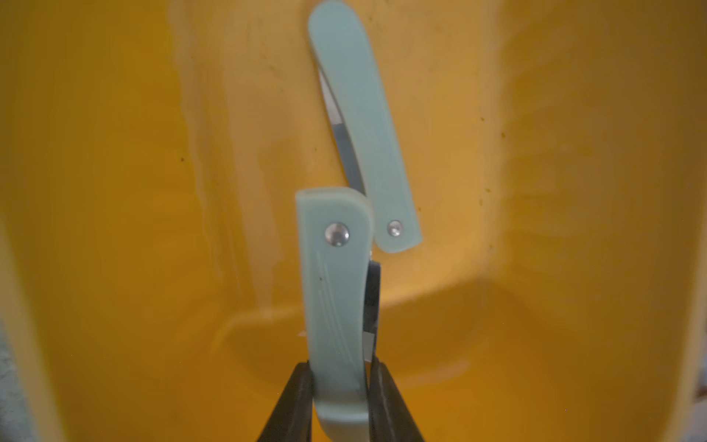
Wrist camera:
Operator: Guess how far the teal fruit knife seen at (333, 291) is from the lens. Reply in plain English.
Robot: The camera sees the teal fruit knife seen at (333, 291) at a depth of 3.0 inches.
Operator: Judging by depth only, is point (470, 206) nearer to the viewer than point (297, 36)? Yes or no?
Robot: No
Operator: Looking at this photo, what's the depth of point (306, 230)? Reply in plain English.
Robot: Point (306, 230) has a depth from the camera of 2.8 inches.
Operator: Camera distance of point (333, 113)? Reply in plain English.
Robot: Point (333, 113) sits 4.7 inches from the camera.
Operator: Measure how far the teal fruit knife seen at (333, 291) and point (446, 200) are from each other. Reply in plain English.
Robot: Straight-line distance, the teal fruit knife seen at (333, 291) to point (446, 200): 3.6 inches.
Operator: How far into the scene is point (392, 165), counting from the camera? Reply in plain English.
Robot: Point (392, 165) appears at a camera distance of 4.8 inches.
